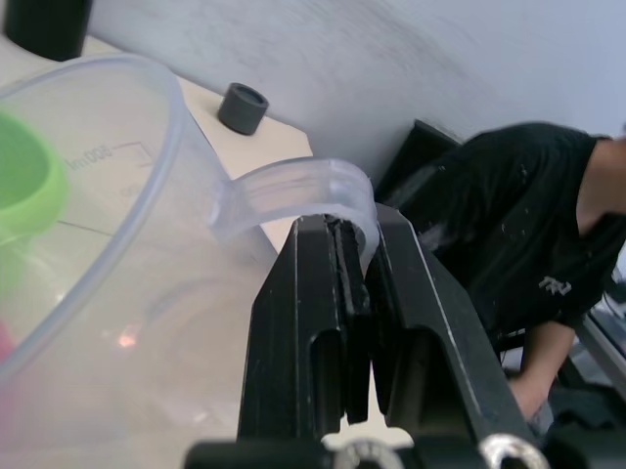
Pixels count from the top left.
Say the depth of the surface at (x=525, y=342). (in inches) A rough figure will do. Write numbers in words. Thirty-five inches.
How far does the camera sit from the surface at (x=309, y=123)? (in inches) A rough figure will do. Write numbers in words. Thirty-two inches.
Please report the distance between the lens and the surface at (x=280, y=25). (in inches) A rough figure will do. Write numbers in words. Twenty-six inches.
